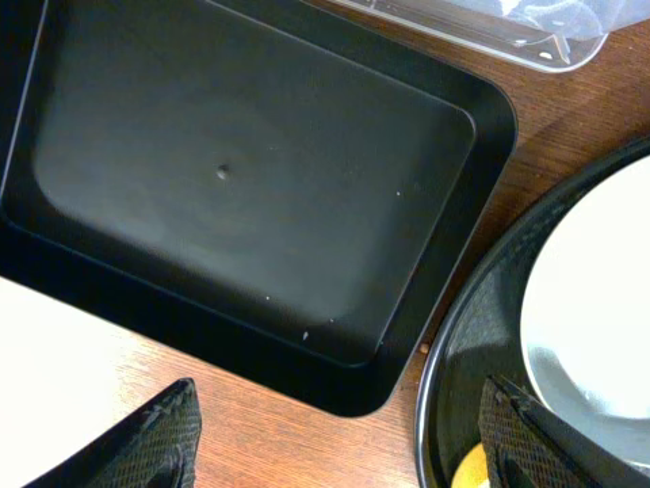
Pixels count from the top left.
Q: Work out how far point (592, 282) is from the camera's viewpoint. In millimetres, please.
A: roughly 246 mm
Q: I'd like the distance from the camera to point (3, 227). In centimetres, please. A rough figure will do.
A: roughly 28 cm
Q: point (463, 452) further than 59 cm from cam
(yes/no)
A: no
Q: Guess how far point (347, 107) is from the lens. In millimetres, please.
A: roughly 244 mm
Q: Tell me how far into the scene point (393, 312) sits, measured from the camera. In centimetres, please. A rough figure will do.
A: roughly 27 cm
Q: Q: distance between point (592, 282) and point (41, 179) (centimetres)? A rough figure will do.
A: roughly 33 cm
